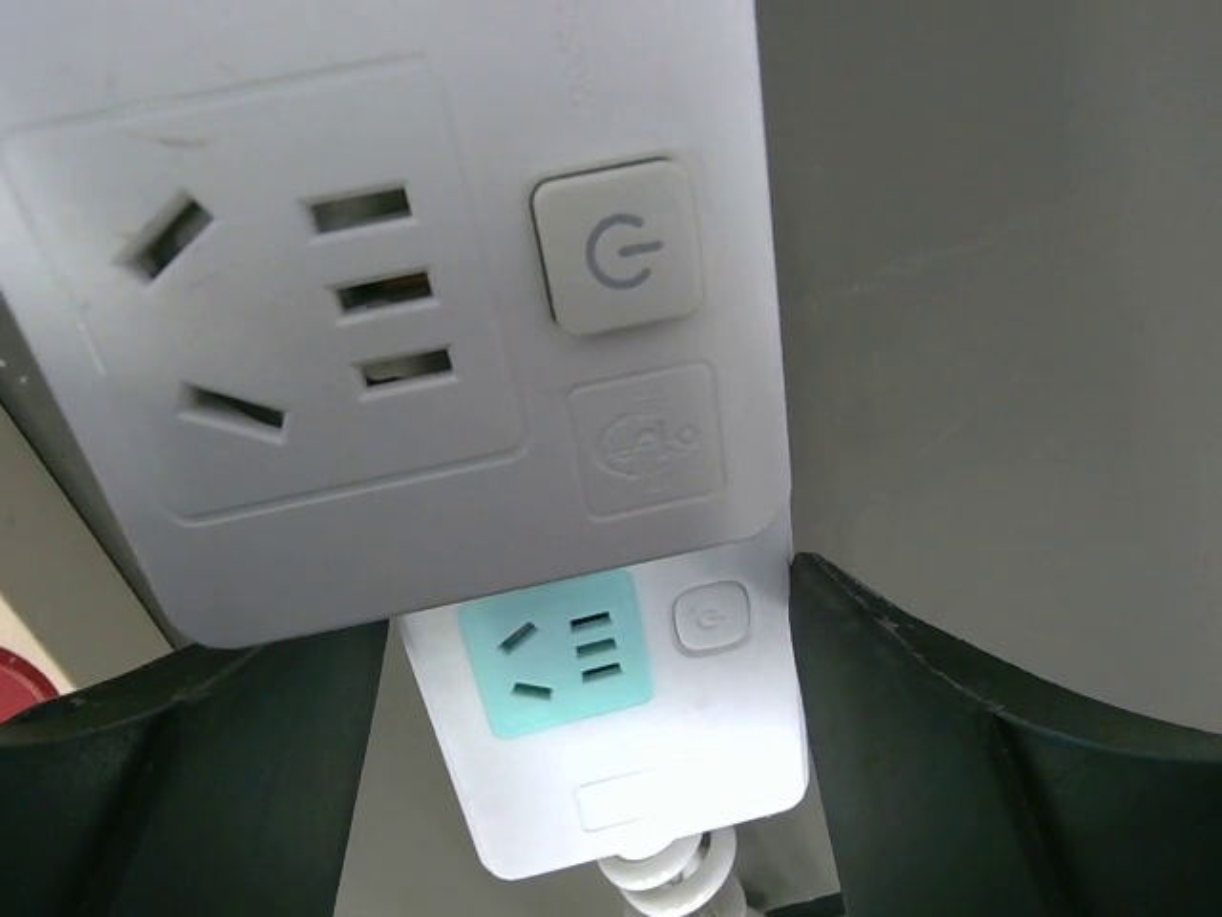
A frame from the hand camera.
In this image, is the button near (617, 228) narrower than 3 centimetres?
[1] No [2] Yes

2

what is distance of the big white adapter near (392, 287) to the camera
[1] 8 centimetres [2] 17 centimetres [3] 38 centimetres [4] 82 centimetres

1

